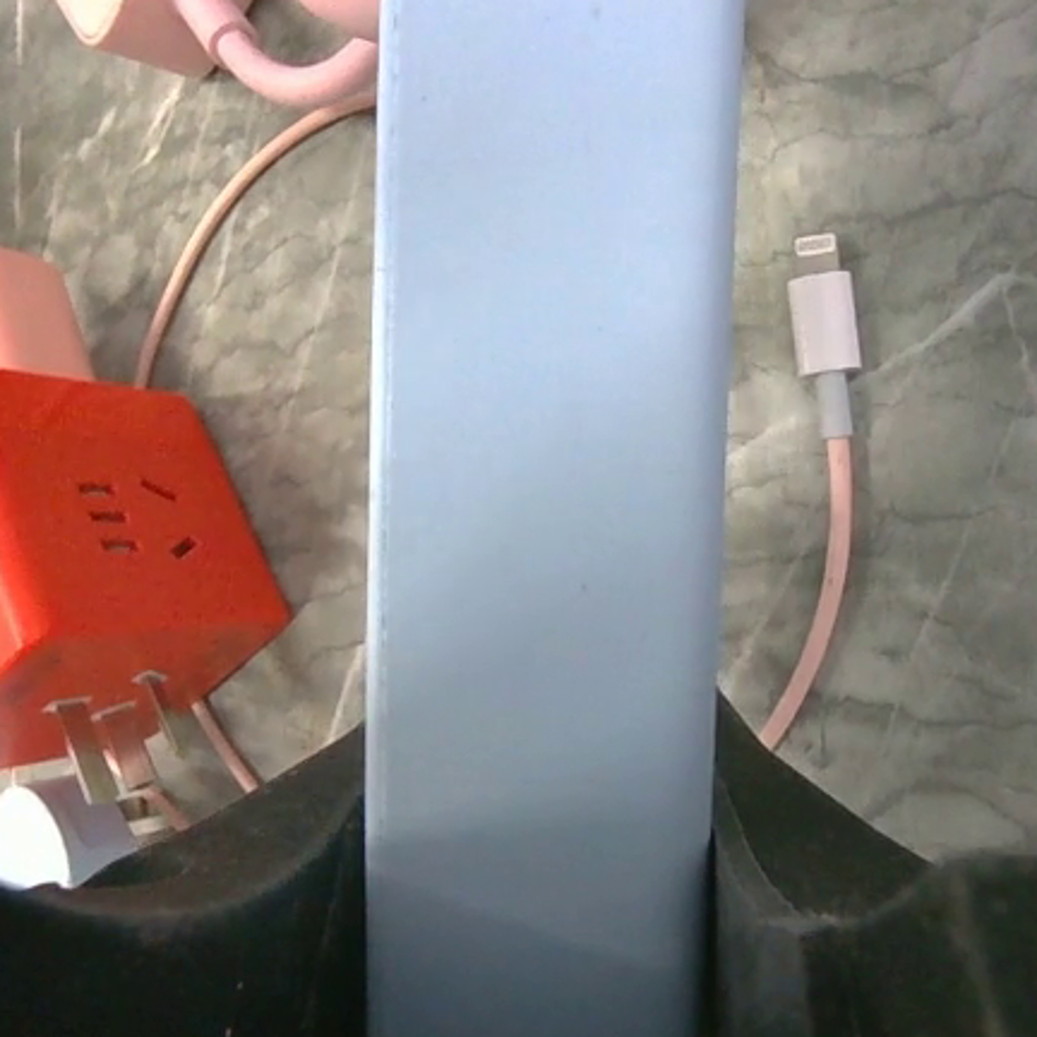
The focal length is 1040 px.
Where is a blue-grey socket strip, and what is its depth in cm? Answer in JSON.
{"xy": [555, 123], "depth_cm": 7.5}
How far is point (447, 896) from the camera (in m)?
0.082
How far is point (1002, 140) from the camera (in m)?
0.141
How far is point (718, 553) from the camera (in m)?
0.080
